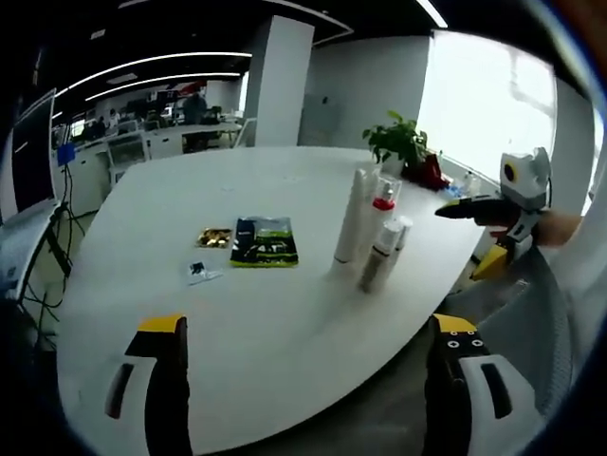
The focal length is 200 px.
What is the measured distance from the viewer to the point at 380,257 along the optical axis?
0.266 metres

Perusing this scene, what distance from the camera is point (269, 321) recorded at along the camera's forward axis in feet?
0.794

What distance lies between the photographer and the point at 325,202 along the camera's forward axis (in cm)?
56.6

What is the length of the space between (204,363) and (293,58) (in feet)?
10.967

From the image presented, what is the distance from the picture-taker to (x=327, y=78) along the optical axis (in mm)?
2792

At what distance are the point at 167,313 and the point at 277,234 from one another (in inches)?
10.13

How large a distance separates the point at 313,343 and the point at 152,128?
14.543 ft

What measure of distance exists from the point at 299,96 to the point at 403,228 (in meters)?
3.135

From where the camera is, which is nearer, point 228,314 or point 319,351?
point 319,351

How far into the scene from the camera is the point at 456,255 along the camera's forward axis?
430 millimetres

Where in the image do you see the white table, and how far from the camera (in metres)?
(276, 323), 0.241 metres

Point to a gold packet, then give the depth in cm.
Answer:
(214, 237), 37.0 cm

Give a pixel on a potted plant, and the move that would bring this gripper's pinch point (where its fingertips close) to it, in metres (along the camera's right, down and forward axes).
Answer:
(397, 142), offset (0.458, -0.484, 0.753)

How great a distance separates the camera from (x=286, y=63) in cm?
218.8

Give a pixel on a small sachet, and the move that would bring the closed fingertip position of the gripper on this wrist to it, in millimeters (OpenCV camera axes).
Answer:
[200, 273], offset (-172, 23, 164)

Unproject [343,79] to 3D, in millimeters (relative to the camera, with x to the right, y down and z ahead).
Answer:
(586, -2414, 2578)

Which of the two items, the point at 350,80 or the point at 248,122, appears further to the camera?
the point at 350,80

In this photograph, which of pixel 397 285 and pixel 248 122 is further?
pixel 248 122

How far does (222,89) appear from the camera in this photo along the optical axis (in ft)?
13.106

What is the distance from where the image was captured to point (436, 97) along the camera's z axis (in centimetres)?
169.0

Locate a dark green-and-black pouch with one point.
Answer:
[263,241]

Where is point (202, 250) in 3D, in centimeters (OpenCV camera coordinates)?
(-19.5, 4.1, 33.4)
